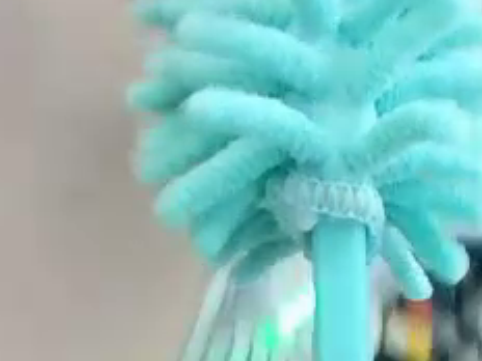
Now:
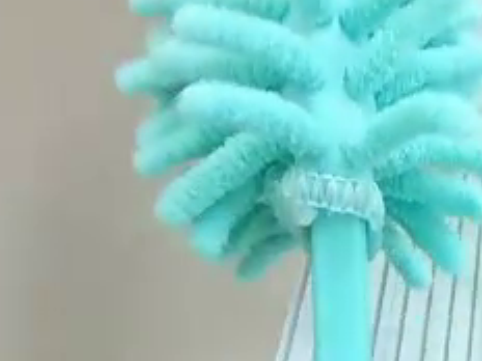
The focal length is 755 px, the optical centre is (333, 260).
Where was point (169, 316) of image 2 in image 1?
out of view
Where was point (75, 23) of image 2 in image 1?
out of view
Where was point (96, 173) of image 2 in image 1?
out of view
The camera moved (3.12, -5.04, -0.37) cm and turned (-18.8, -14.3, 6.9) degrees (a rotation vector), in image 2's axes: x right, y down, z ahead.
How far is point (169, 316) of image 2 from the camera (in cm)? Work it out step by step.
Match in image 1: out of view, so can't triangulate
Estimated depth: about 53.8 cm
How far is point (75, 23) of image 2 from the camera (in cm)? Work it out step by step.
Match in image 1: out of view, so can't triangulate
Estimated depth: about 61.6 cm
